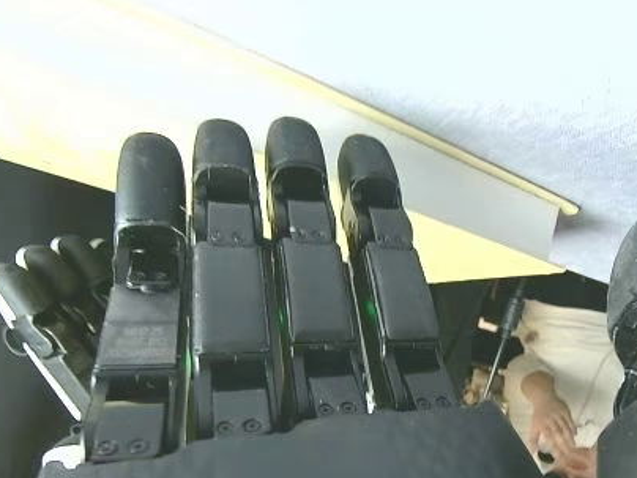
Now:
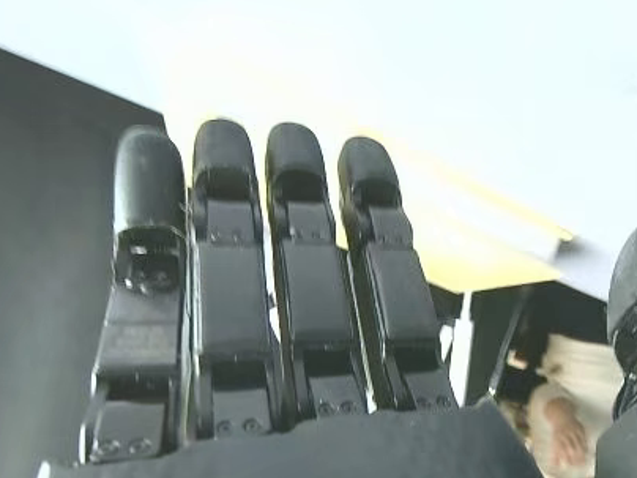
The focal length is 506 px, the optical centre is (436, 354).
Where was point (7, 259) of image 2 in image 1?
out of view
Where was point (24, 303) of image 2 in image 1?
out of view
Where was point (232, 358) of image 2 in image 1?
moved
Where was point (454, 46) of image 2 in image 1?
out of view
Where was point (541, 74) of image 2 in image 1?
out of view
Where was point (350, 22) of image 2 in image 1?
out of view
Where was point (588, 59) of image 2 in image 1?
out of view
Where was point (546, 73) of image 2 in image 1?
out of view
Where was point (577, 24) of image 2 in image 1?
out of view
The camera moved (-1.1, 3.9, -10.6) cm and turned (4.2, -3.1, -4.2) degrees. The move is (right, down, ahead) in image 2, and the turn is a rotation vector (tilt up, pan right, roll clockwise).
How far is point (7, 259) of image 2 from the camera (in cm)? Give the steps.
In image 1: out of view, so can't triangulate
Estimated depth ≈ 41.0 cm
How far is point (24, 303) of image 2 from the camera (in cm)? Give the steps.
In image 1: out of view, so can't triangulate
Estimated depth ≈ 42.2 cm
